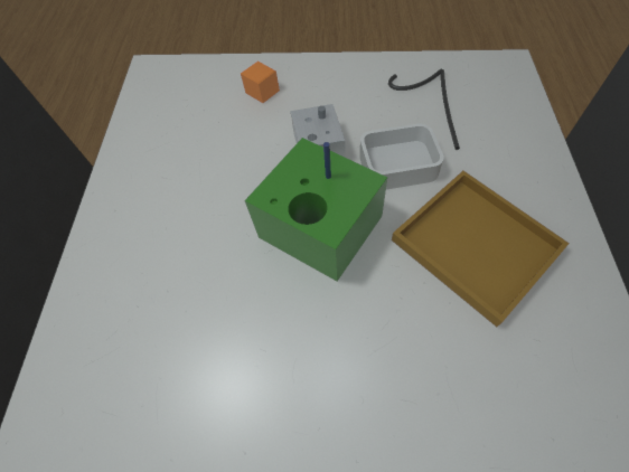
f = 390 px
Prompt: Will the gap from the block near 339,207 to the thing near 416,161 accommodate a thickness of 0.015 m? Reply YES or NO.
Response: YES

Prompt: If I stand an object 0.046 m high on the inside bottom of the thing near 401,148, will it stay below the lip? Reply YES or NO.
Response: NO

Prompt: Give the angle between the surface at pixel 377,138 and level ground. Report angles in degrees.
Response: 89

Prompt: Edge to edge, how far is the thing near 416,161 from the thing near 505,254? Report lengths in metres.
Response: 0.021

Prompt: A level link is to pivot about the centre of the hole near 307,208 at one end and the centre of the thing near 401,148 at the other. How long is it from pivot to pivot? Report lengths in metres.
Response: 0.163

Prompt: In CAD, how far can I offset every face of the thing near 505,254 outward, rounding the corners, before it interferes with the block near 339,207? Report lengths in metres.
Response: 0.026

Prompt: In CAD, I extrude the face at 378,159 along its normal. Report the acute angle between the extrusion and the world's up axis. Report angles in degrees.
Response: 0

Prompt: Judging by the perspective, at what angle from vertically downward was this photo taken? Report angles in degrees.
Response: 32

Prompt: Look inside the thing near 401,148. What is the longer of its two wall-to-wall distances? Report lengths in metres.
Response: 0.087

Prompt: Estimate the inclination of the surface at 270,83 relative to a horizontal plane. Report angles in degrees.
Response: 89

